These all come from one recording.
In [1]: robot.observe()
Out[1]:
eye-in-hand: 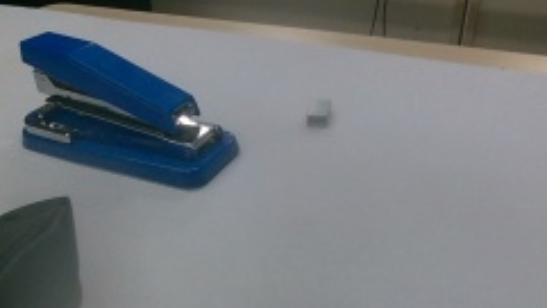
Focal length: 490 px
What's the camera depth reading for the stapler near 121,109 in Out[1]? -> 10.8 inches or so.
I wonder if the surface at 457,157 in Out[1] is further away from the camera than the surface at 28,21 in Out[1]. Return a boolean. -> false
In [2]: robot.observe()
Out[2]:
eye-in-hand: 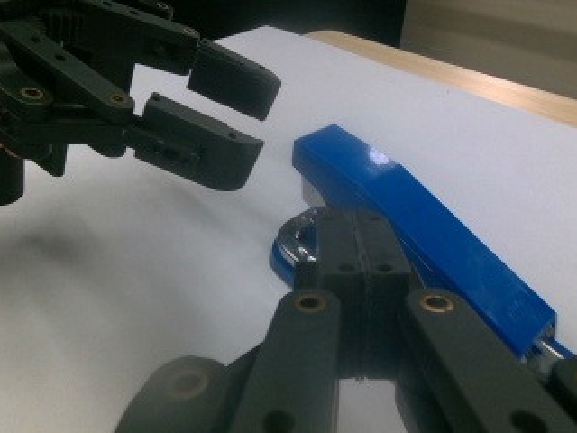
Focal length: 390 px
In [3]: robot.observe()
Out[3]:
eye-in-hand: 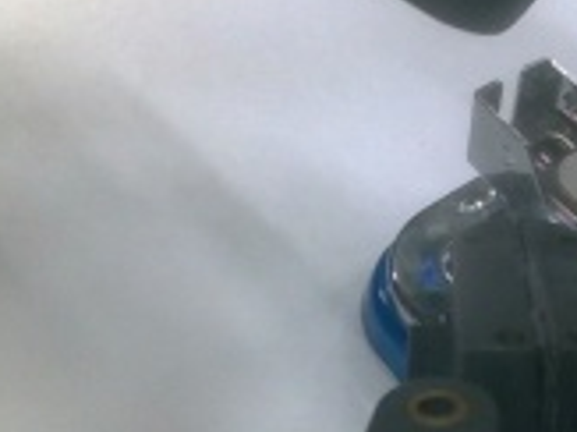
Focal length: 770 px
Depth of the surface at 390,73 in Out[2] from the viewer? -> Somewhere near 14.2 inches.
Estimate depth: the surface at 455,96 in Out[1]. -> Roughly 13.3 inches.
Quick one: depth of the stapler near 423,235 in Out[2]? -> About 5.0 inches.
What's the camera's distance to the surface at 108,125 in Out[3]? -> I'd estimate 6.9 inches.
